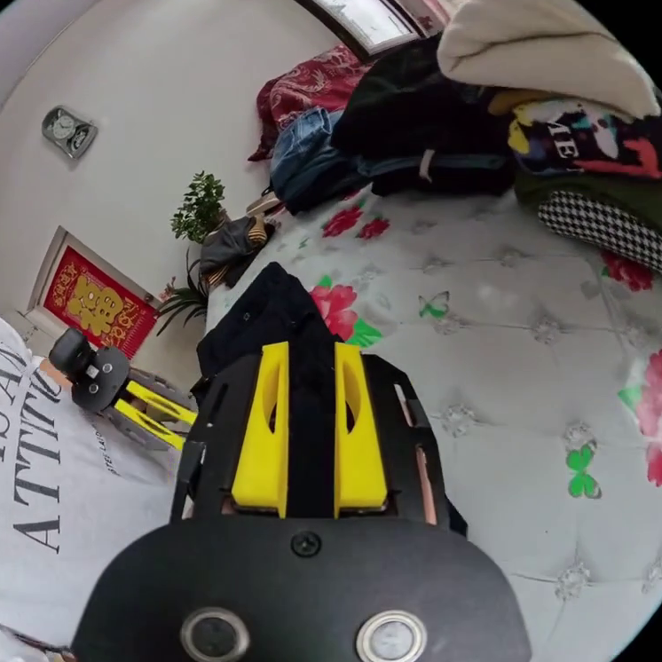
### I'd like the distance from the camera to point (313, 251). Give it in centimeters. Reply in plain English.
The range from the camera to point (313, 251) is 69.6 cm.

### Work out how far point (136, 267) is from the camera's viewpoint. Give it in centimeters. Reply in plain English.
Seen from the camera, point (136, 267) lies at a depth of 157.0 cm.

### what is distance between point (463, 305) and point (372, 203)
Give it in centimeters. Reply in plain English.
A string stretched from point (463, 305) to point (372, 203) would measure 48.6 cm.

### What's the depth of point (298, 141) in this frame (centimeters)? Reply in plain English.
Looking through the camera, point (298, 141) is about 70.9 cm away.

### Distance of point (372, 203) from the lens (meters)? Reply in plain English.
The range from the camera to point (372, 203) is 0.671 m.

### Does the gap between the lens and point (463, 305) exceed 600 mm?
No

